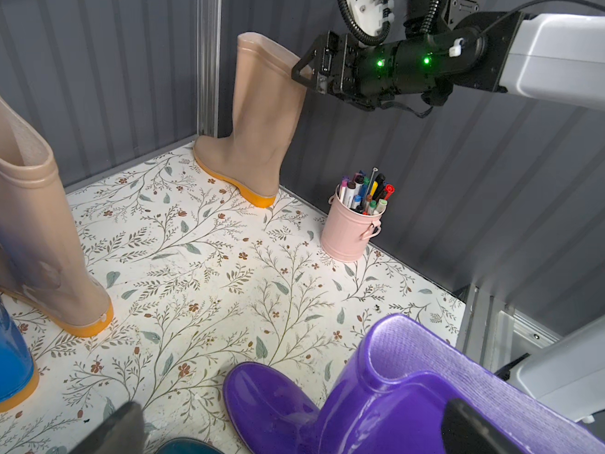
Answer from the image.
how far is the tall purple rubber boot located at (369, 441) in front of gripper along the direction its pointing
It's 73 millimetres.
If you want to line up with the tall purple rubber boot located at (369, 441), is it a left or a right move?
Confirmed: right.
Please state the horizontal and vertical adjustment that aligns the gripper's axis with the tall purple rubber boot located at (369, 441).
Shift 56 millimetres right and 133 millimetres down.
